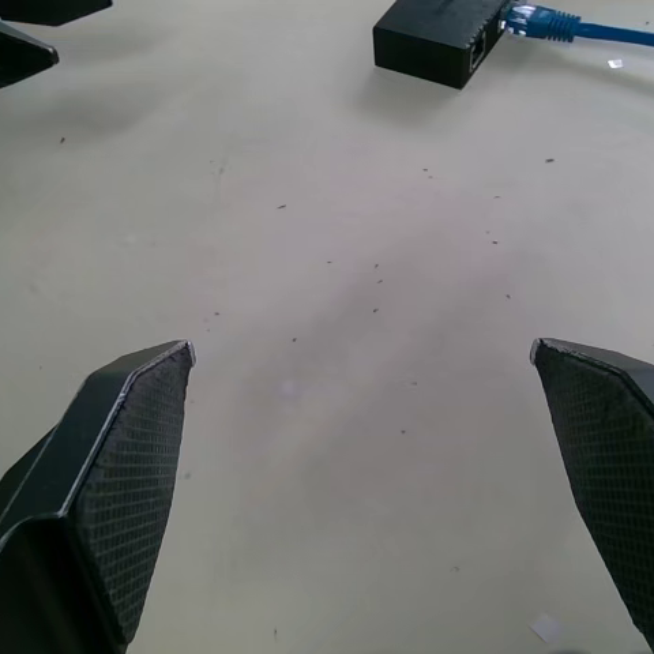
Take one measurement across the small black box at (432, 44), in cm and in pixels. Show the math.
Actual span ~ 4.9 cm
Edges: (374, 44), (495, 44)
Span in the image = 495 - 374 = 121 px
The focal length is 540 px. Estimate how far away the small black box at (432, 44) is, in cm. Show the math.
Depth = focal length * actual span / span in the image = 540 * 4.9 / 121 = 21.9 cm
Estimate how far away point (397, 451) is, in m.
0.136
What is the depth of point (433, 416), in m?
0.140
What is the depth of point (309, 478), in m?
0.137
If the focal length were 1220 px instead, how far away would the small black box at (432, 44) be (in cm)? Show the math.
Depth = focal length * actual span / span in the image = 1220 * 4.9 / 121 = 49.4 cm
